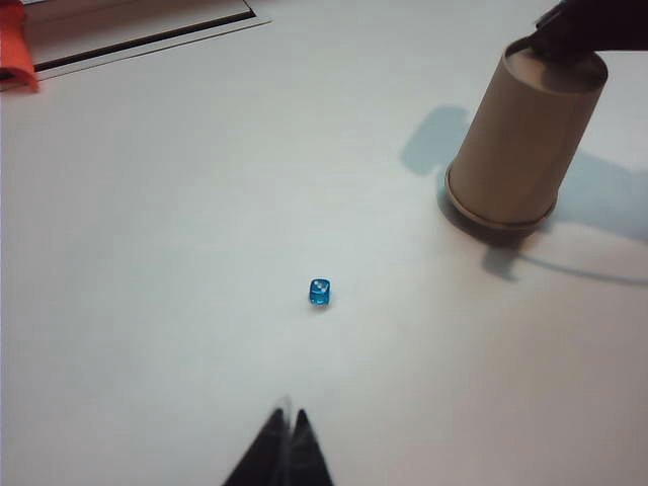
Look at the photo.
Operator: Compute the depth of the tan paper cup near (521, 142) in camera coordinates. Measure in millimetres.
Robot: 253
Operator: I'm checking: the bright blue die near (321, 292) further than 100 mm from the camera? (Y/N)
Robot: Y
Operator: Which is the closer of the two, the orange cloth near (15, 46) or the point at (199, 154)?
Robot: point at (199, 154)
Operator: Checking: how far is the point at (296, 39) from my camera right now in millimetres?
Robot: 450
